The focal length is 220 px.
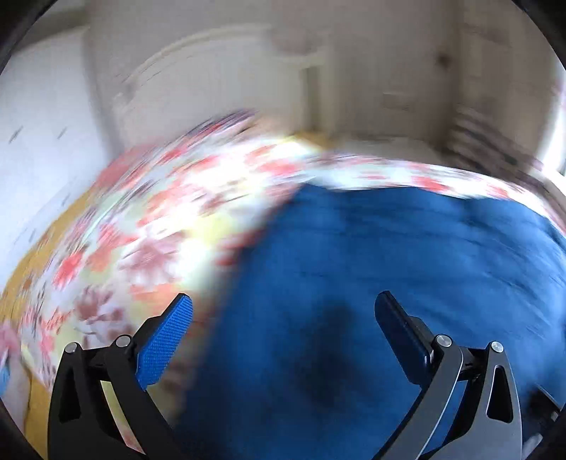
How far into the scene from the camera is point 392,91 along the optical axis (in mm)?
774

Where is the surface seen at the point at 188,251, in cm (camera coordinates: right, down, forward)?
(-10.4, 1.9, 22.2)

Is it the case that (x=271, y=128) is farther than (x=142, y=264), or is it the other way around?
(x=271, y=128)

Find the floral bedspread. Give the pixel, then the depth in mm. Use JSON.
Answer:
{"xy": [142, 219], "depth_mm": 232}

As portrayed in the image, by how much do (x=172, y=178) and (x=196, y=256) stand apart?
14.4cm

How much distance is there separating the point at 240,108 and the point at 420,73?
893 mm

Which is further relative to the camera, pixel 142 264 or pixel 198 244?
pixel 198 244

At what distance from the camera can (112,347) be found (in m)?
0.05

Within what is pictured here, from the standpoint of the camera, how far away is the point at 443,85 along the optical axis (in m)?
0.65

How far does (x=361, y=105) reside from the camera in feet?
2.85

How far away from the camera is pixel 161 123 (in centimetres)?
112.7

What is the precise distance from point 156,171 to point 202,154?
0.09 meters

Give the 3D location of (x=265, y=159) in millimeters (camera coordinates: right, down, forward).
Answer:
(-34, -134, 374)

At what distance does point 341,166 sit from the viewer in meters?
0.36

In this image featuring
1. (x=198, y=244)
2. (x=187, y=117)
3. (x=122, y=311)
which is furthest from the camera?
(x=187, y=117)

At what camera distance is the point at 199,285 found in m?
0.20

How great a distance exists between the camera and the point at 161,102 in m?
1.03

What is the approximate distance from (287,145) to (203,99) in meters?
0.92
